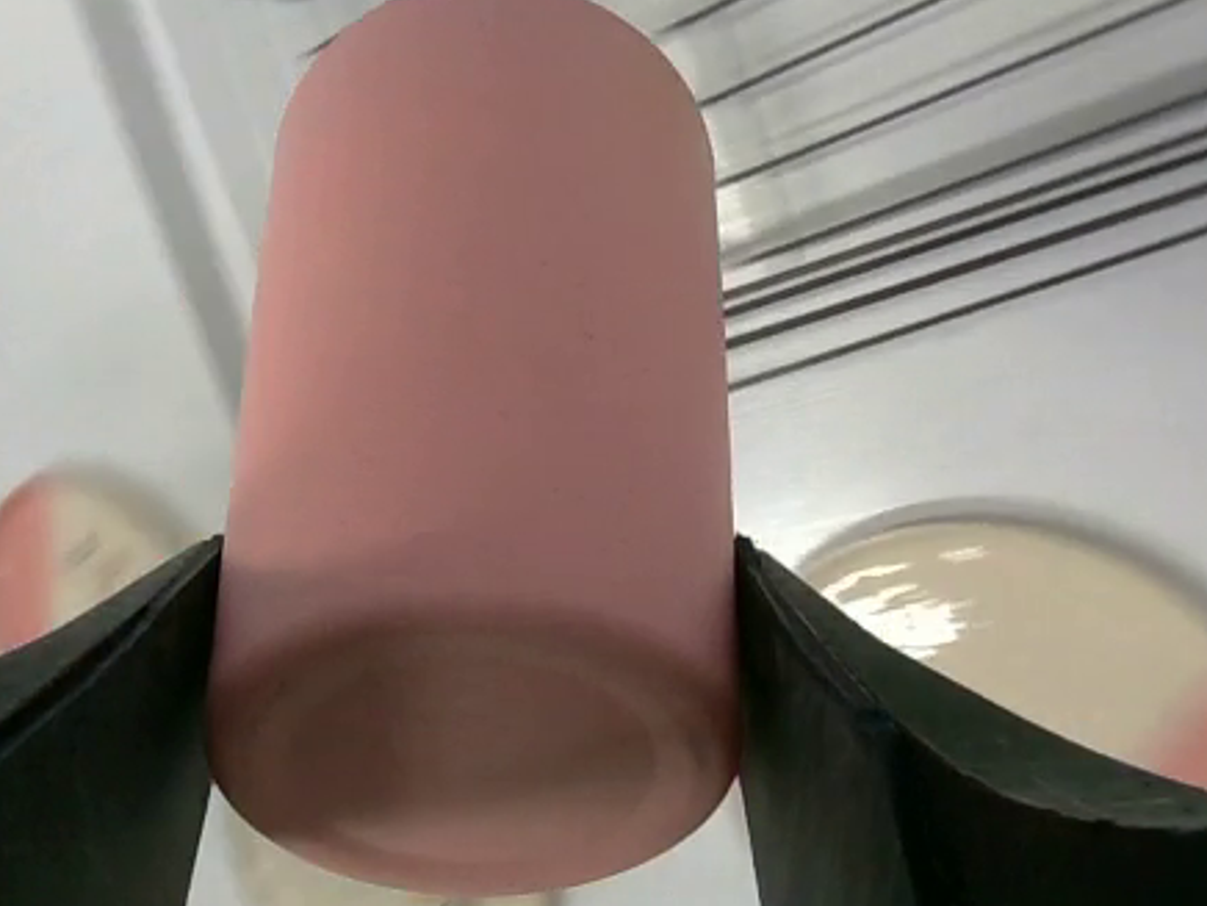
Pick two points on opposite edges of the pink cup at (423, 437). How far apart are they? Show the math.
Real span ≈ 6.2 cm
Edges: (239, 437), (726, 437)
Span in pixels = 726 − 239 = 487 px
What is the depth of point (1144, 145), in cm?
36.1
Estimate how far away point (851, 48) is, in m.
0.396
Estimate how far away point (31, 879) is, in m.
0.088
